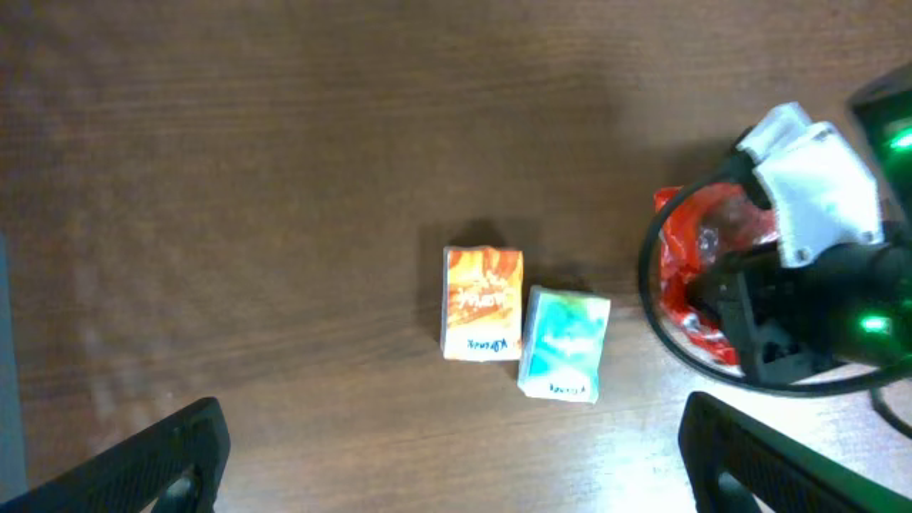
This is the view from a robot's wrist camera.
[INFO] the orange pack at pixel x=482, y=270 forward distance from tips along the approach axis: 20.1 cm
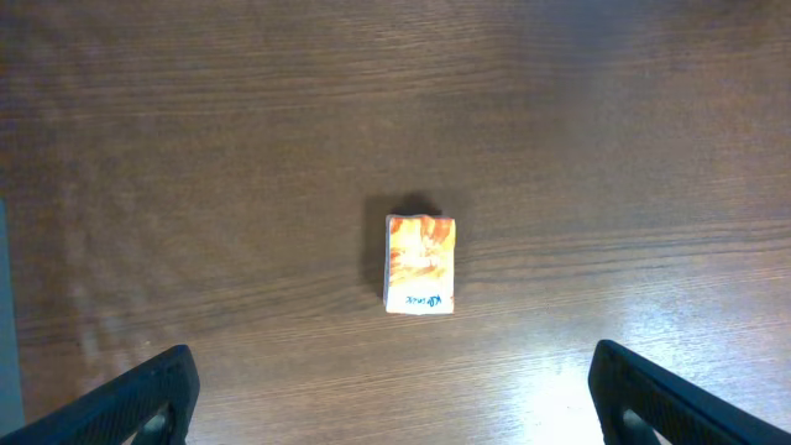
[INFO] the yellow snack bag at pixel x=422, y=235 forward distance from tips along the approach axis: 20.1 cm
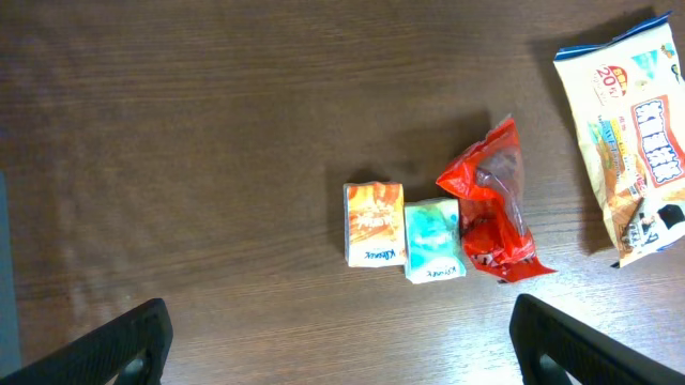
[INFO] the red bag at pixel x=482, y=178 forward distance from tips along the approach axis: 20.7 cm
